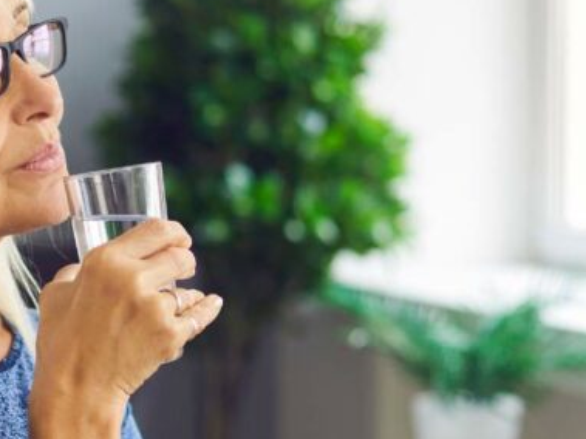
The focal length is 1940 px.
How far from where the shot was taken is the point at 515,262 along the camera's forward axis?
4119 millimetres

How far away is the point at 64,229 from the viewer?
227 cm

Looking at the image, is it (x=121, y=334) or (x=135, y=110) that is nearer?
(x=121, y=334)

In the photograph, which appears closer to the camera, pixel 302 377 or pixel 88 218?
pixel 88 218

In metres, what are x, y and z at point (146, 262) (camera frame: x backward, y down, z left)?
(-1.26, 0.03, 0.10)

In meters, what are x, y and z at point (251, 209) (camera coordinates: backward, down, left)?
(-3.52, -0.02, 0.08)

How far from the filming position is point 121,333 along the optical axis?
1268 millimetres

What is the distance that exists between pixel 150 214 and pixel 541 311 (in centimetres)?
194

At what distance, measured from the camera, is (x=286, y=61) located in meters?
3.58

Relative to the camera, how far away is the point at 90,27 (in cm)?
393

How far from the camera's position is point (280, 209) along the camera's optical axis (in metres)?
3.56

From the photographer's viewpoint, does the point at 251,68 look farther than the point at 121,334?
Yes

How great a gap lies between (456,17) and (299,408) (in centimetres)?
89

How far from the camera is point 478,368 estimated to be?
3.05 m

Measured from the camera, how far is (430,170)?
13.2 feet

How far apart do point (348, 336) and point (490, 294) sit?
11.4 inches

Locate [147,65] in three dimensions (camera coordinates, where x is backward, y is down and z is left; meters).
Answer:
(-3.70, -0.29, 0.28)

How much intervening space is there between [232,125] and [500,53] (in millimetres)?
746

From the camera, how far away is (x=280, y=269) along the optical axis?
3.63m

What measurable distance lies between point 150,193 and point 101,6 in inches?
105

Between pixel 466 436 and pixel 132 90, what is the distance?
1.09m
